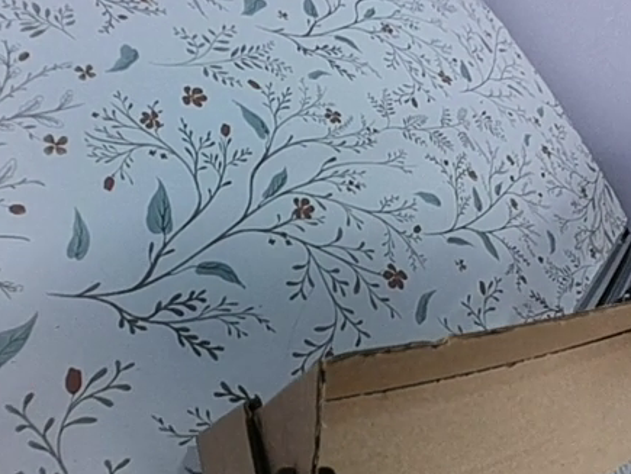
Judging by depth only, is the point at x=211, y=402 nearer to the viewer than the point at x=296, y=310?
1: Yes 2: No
1
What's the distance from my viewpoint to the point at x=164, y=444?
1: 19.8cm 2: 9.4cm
1
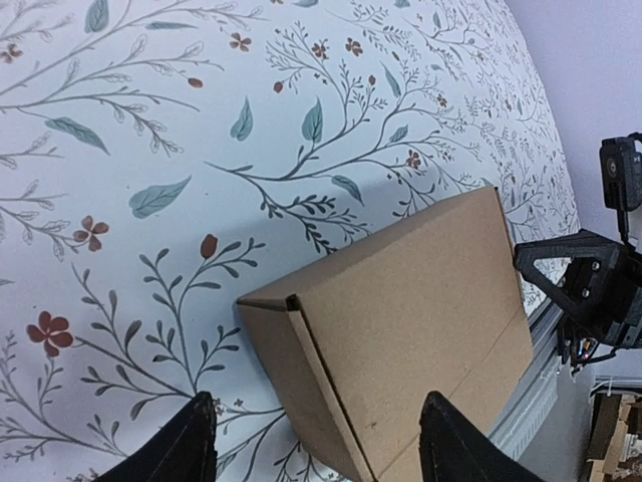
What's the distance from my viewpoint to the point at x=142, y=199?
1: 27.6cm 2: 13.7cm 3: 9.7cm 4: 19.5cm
2
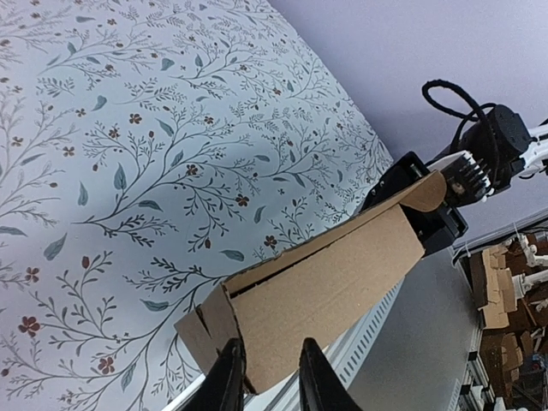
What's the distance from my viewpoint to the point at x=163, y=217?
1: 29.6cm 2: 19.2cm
1
